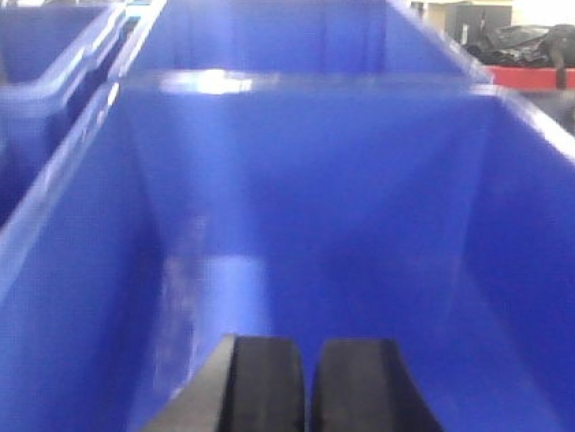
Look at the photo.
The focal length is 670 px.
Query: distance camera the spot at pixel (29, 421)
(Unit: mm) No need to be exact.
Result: 312
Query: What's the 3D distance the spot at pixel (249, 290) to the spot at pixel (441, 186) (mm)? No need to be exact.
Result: 196
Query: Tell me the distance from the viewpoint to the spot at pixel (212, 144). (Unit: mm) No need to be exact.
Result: 582
